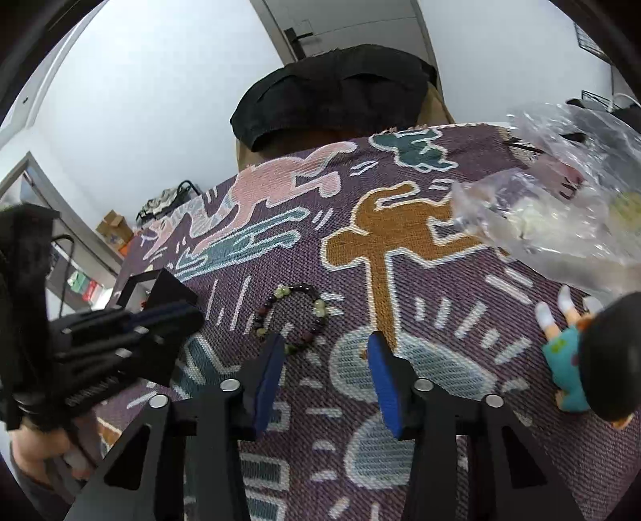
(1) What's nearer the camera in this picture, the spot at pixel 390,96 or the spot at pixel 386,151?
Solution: The spot at pixel 386,151
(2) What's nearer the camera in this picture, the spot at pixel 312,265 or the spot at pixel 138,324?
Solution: The spot at pixel 138,324
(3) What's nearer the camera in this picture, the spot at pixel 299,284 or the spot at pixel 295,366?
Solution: The spot at pixel 295,366
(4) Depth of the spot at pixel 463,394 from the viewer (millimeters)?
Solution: About 123mm
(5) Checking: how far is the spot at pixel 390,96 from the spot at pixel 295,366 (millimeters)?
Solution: About 509mm
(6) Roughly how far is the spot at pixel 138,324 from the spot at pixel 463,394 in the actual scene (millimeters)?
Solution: About 213mm
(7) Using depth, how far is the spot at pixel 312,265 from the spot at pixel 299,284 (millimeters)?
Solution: About 23mm
